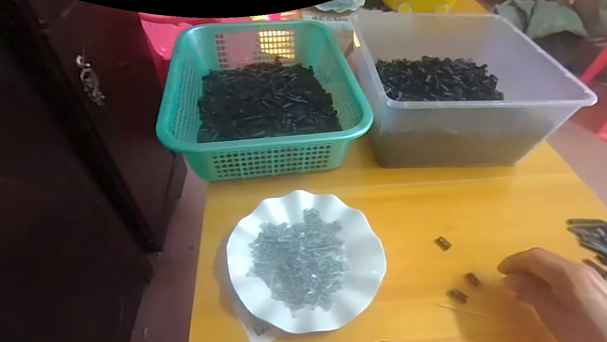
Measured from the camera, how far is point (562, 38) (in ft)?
5.361

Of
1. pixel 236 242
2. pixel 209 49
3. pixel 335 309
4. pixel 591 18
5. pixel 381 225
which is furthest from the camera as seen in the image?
pixel 591 18

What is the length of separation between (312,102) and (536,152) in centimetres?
39.1

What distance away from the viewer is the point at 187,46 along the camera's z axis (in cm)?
64.8

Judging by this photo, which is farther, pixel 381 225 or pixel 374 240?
pixel 381 225

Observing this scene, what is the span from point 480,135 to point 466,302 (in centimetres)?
24.4

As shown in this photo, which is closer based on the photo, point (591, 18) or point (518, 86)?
point (518, 86)

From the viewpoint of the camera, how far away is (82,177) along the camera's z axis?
0.630 m

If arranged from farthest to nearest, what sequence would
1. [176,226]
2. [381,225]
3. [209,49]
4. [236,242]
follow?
[176,226]
[209,49]
[381,225]
[236,242]

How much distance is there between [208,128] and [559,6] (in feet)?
6.474

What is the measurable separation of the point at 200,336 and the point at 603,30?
7.072ft

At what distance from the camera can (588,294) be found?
29.8 centimetres

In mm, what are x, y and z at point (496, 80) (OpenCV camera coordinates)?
(367, -173, 628)

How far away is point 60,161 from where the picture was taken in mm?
582

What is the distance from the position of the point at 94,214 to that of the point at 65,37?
0.338 meters

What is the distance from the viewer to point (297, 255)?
0.410 m

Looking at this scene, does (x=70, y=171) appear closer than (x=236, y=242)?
No

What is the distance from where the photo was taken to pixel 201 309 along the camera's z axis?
1.228 feet

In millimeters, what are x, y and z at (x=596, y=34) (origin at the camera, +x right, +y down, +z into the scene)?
(1437, -670, 1619)

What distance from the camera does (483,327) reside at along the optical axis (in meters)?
0.374

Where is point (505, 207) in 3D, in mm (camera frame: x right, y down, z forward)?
(311, 55, 507)

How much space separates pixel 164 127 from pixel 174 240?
65.6 centimetres

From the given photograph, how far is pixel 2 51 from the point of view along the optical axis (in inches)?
17.53
